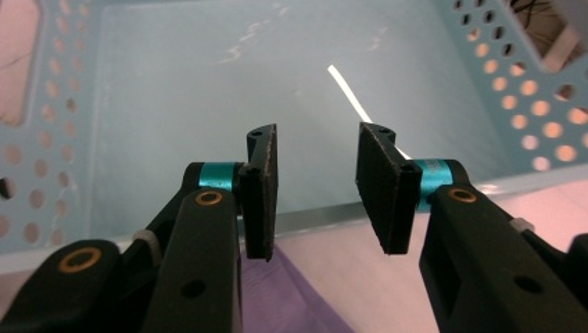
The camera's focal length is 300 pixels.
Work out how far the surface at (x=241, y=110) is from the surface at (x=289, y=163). Approx. 1.9 inches
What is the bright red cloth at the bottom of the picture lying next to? The cloth is purple, not red.
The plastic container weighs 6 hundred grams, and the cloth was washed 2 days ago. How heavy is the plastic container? The plastic container weighs 6 hundred grams.
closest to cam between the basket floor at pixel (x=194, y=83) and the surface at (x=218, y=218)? The surface at (x=218, y=218)
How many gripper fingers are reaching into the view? Two.
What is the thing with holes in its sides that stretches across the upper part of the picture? A pale blue plastic basket.
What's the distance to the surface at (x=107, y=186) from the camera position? Approx. 6.9 inches
